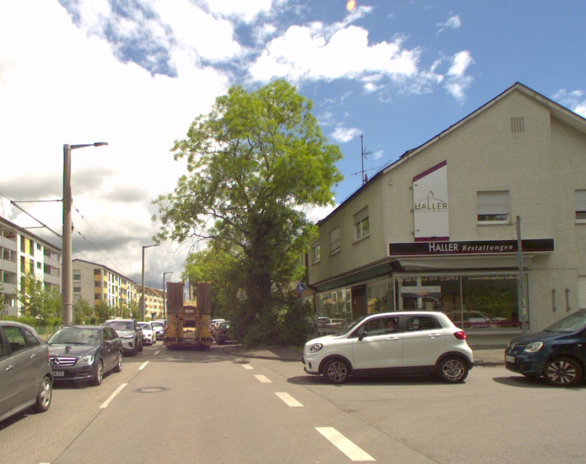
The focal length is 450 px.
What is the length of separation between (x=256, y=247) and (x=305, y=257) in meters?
7.06

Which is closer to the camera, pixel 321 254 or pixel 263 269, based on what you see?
pixel 263 269

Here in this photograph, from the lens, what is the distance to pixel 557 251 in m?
19.5

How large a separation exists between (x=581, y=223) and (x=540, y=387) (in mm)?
12213

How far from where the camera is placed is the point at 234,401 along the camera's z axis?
25.9 ft

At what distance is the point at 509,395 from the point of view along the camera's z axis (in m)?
8.82

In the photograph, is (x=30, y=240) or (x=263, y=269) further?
(x=30, y=240)

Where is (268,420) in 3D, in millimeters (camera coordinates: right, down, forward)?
(-368, 2787, 6573)

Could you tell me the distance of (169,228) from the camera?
27180 millimetres

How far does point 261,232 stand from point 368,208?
630 cm

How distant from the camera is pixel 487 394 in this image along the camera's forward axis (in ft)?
29.4

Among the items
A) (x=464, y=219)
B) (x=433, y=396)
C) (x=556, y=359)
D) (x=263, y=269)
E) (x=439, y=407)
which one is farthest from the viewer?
(x=263, y=269)

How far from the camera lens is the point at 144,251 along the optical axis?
47.7 metres

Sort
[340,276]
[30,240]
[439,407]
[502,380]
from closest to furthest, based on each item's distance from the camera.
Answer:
[439,407] < [502,380] < [340,276] < [30,240]

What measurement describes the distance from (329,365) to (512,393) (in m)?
3.36

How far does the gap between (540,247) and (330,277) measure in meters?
8.99

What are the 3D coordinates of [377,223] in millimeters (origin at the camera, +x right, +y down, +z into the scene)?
(2969, -215, 18832)

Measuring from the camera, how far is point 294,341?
2066 cm

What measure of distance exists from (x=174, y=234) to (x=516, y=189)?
1671 centimetres

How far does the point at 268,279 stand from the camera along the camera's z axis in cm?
2291

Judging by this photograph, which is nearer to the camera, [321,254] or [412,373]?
[412,373]

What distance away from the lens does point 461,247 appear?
724 inches

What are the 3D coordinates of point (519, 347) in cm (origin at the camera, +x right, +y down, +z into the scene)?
(465, 252, 1075)
